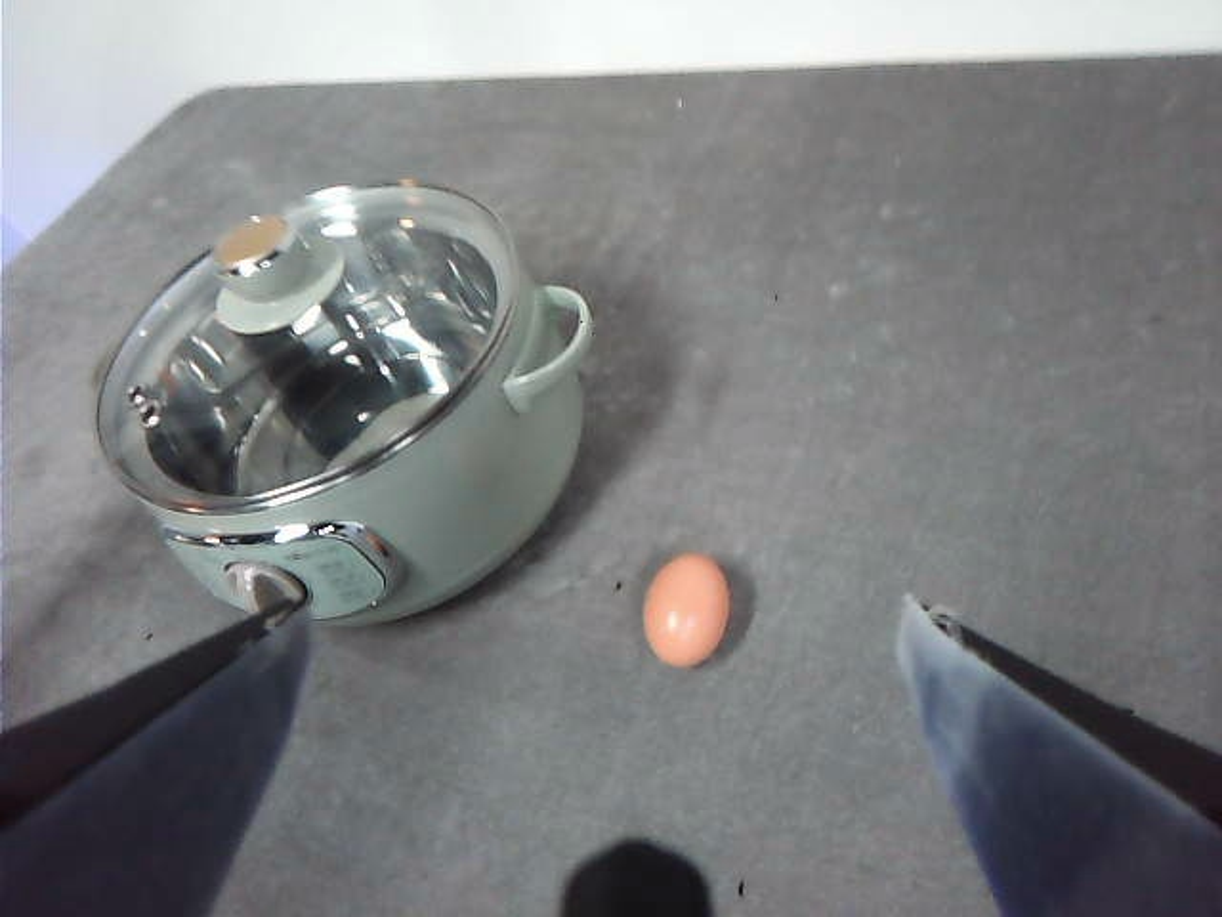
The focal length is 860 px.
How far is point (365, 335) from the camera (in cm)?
53.4
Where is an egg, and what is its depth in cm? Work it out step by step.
Position in the image: (690, 591)
Edges: (686, 554), (686, 665)
Apparent span = 665 - 554 = 111 px
Actual span ≈ 5.5 cm
Depth = focal length · actual span / apparent span = 860 · 5.5 / 111 = 42.6 cm
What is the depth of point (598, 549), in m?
0.491
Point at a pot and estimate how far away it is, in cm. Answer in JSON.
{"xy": [340, 409], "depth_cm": 55.7}
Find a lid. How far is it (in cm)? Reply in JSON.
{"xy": [308, 348], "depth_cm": 53.0}
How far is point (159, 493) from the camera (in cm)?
41.6
